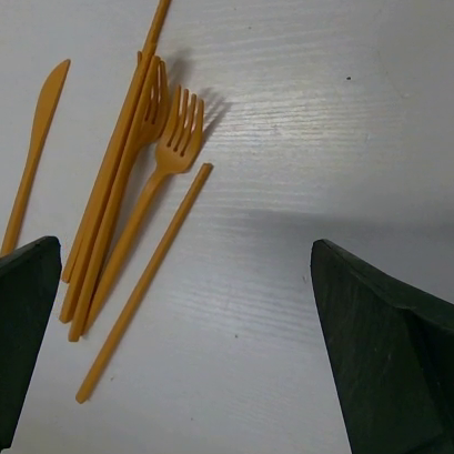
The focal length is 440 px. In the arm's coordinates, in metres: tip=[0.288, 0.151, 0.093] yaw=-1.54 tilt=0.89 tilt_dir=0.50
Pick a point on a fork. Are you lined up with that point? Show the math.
Fork: at (182, 137)
Where the gripper would land if it went straight down: (265, 216)
Offset right in the picture ≈ -0.046 m
Offset up in the picture ≈ 0.038 m
Picture right, in the arm's axes = (cos(yaw), sin(yaw)) = (cos(-1.54), sin(-1.54)) = (0.031, -1.000)
Picture up, in the arm's axes = (-sin(yaw), cos(yaw)) = (1.000, 0.031)
Move = offset right × picture right + offset up × picture up = -0.046 × (0.031, -1.000) + 0.038 × (1.000, 0.031) = (0.037, 0.047) m
Target = tip + move = (0.288, 0.151) + (0.037, 0.047) = (0.325, 0.198) m
Distance to move = √(0.037² + 0.047²) = 0.060 m
Lined up (within 0.02 m)? 0.060 ≥ 0.02, so no
